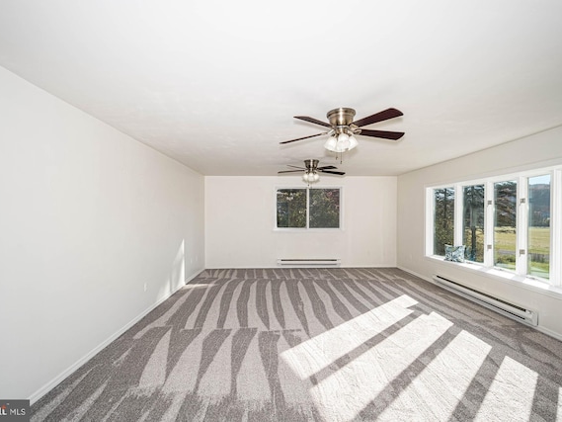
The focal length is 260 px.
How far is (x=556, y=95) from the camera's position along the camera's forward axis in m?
2.27

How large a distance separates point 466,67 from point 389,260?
6.24 m

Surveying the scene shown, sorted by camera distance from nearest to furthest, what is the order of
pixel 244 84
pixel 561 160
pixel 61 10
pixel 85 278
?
pixel 61 10
pixel 244 84
pixel 85 278
pixel 561 160

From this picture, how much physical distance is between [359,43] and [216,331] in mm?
3271

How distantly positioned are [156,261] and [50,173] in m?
2.32

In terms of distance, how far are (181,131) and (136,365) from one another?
2.55 metres

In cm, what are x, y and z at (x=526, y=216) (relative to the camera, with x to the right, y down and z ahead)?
(347, 8, 380)

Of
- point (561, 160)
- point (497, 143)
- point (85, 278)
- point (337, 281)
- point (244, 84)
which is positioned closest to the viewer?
point (244, 84)

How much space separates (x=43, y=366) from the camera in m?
2.13

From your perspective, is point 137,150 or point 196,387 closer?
point 196,387

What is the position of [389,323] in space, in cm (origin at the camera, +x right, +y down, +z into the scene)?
(146, 151, 358)

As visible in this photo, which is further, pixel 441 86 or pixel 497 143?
pixel 497 143

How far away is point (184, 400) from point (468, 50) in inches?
124

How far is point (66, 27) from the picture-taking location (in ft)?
4.54

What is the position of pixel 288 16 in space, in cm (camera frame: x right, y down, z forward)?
(4, -97, 133)

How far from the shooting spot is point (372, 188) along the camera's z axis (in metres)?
7.29

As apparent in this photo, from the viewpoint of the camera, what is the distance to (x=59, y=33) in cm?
143

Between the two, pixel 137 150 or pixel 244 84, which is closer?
pixel 244 84

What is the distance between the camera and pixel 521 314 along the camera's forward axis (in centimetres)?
350

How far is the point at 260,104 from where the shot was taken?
2382 millimetres

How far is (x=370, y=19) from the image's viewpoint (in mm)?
1344

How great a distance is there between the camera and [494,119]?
283cm

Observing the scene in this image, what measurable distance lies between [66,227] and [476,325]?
4828mm
